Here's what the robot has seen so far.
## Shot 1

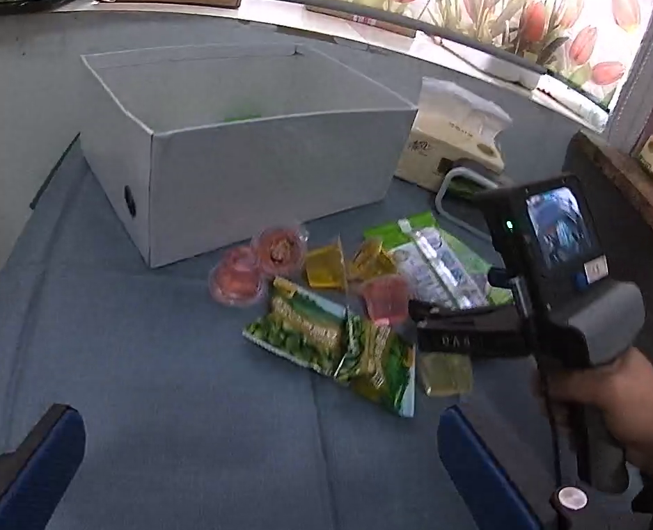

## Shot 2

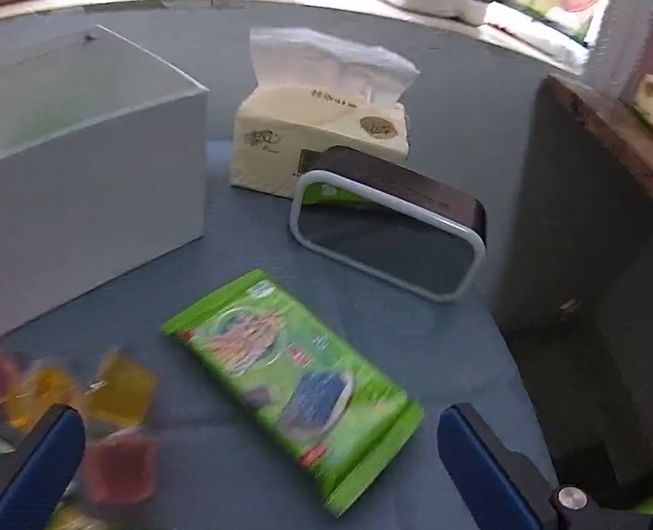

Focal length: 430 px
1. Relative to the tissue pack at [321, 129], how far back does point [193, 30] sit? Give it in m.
0.092 metres.
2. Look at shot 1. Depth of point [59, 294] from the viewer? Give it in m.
0.278 metres.
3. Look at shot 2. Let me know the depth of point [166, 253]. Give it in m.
0.292 metres.
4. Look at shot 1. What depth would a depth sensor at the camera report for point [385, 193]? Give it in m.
0.492 metres.
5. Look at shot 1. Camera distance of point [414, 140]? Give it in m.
0.509 metres.
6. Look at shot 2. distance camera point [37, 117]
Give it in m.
0.319 metres.
